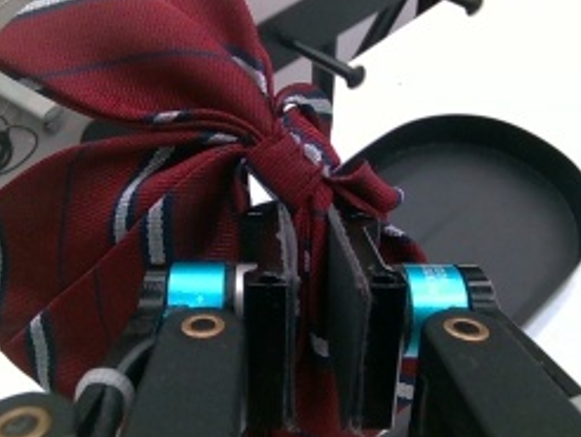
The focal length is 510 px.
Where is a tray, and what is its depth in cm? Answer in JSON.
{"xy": [570, 232], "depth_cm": 33.6}
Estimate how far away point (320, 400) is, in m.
0.096
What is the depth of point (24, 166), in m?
1.478
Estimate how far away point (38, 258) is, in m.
0.109
